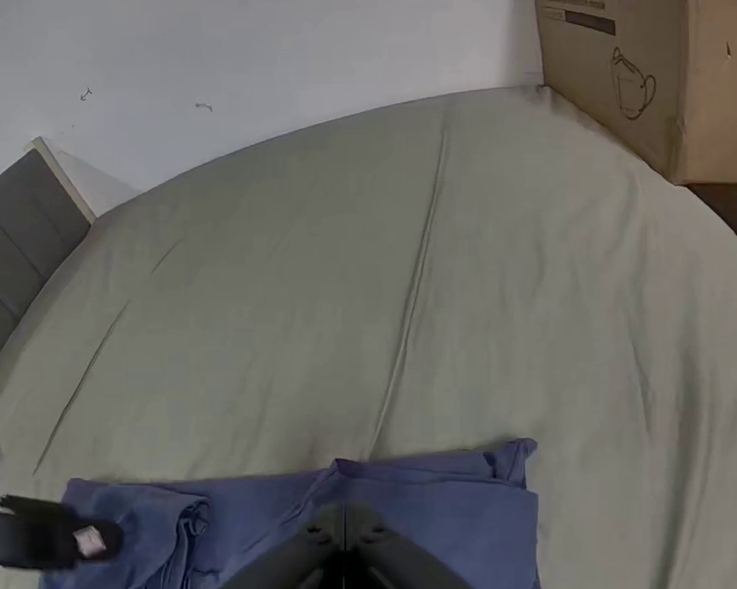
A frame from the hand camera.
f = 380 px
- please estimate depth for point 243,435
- The depth is 32.9cm.
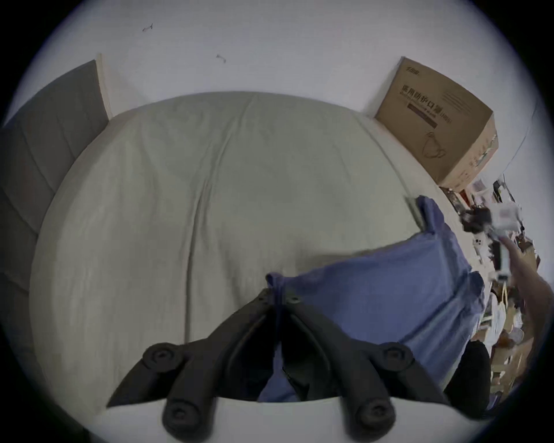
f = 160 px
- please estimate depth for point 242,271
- The depth is 19.1cm.
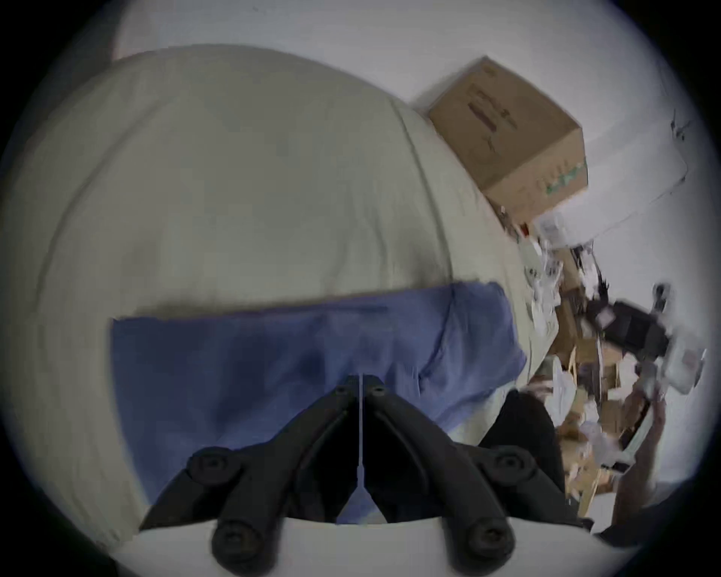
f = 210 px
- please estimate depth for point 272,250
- The depth is 16.0cm.
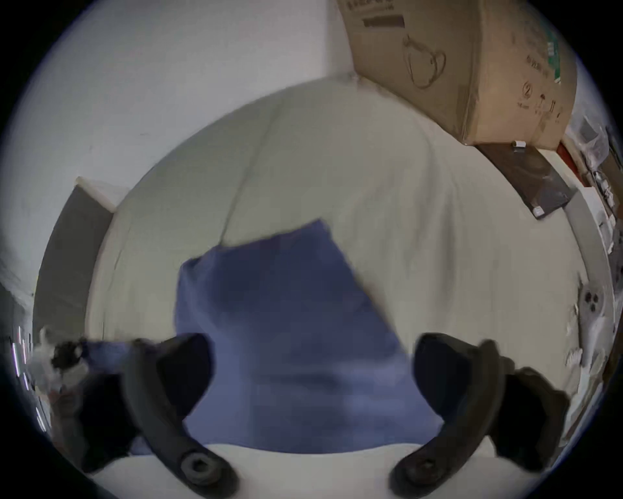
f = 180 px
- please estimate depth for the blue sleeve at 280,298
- The depth is 17.4cm.
